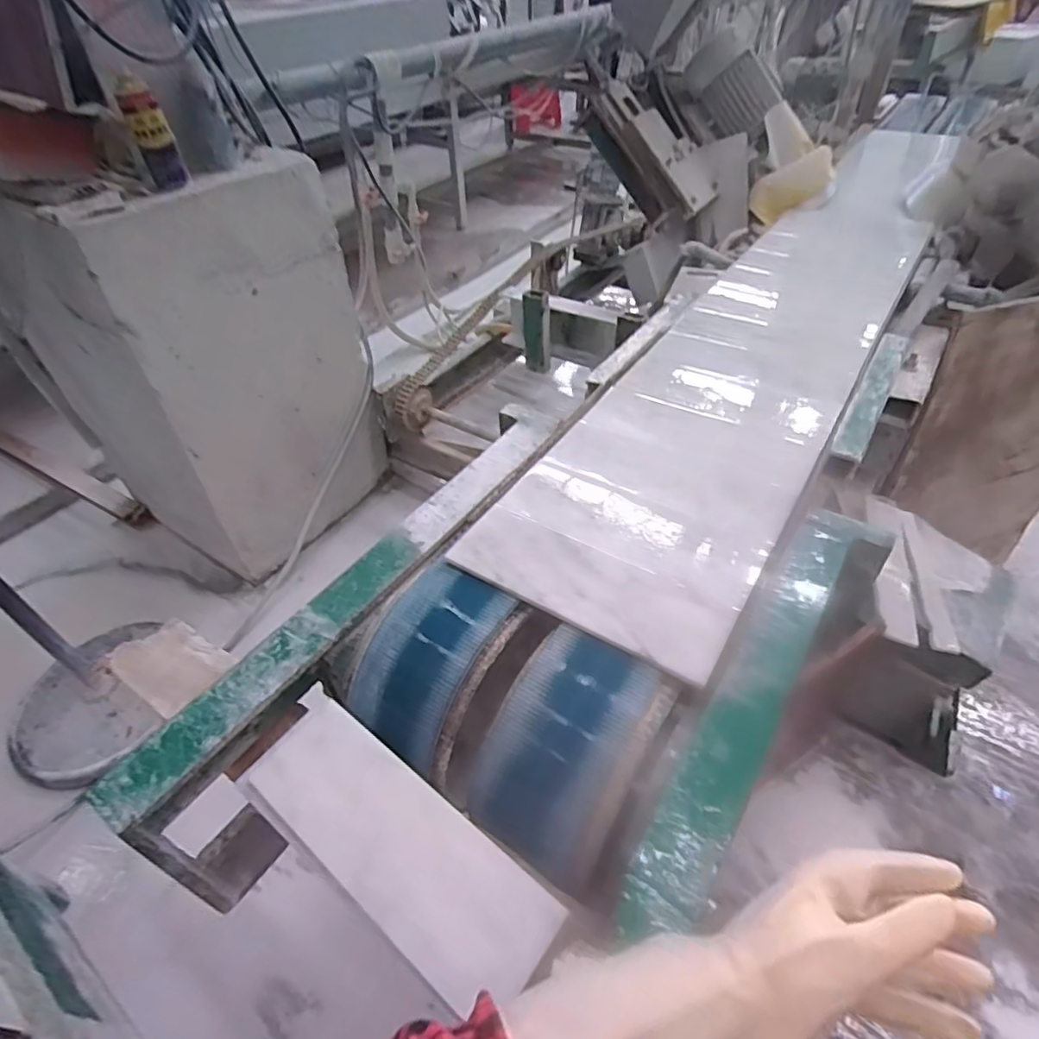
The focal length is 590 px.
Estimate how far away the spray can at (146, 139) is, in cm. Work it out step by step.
Endpoints: (123, 74), (177, 188)
Physical size ≈ 23.5 cm
Size in the image = √((177 - 123)² + (188 - 74)²) = 126 px
Depth = focal length × physical size / size in the image = 590 × 23.5 / 126 = 110.0 cm
